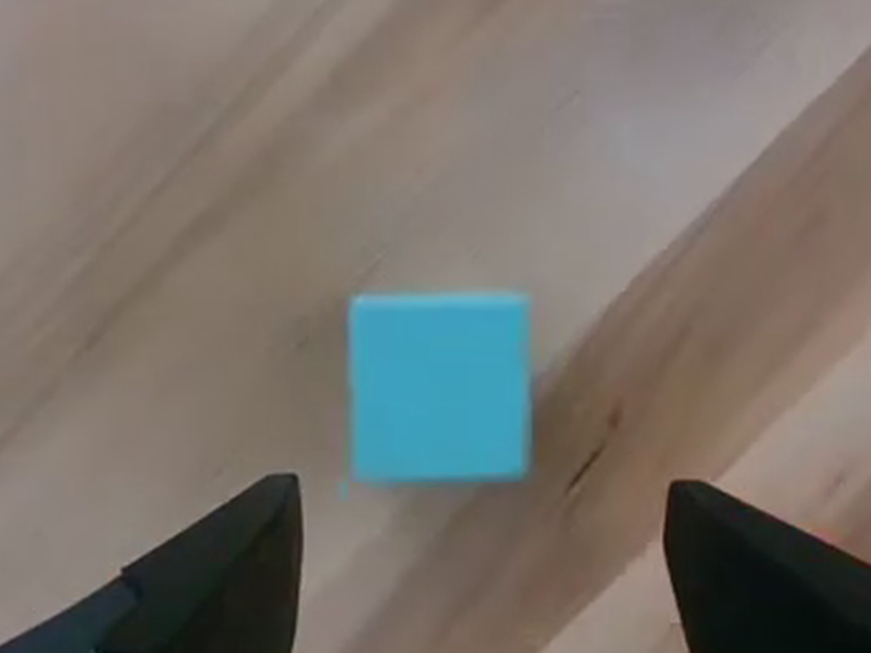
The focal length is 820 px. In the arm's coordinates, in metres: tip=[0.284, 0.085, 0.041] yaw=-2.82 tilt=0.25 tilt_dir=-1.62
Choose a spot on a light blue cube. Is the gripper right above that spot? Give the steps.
Light blue cube: at (440, 390)
Going straight down, the gripper lands at: (483, 479)
Error right in the image: about -0.008 m
Error up in the image: about 0.015 m
Image right, in the arm's axes = (cos(yaw), sin(yaw)) = (cos(-2.82), sin(-2.82)) = (-0.949, -0.316)
Image up, in the arm's axes = (-sin(yaw), cos(yaw)) = (0.316, -0.949)
Move = error right * image right + error up * image up = -0.008 * (-0.949, -0.316) + 0.015 * (0.316, -0.949) = (0.012, -0.012) m
Target = tip + move = (0.284, 0.085) + (0.012, -0.012) = (0.296, 0.073) m
Distance to move = sqrt(0.012^2 + (-0.012)^2) = 0.017 m
Lined up (within 0.02 m)? 0.017 < 0.02, so yes
